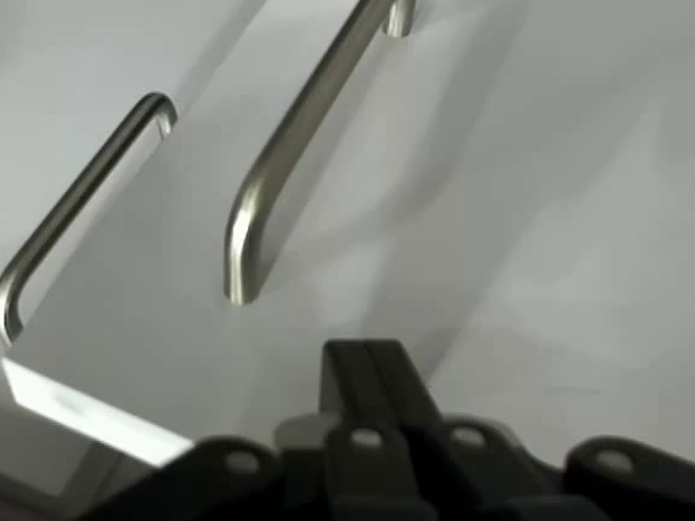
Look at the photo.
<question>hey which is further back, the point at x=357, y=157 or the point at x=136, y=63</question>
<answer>The point at x=136, y=63.</answer>
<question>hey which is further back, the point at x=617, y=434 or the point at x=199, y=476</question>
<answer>The point at x=617, y=434.</answer>
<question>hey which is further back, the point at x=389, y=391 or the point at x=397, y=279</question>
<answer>The point at x=397, y=279.</answer>
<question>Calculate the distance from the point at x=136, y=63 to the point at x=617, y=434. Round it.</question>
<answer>Roughly 0.24 m.</answer>
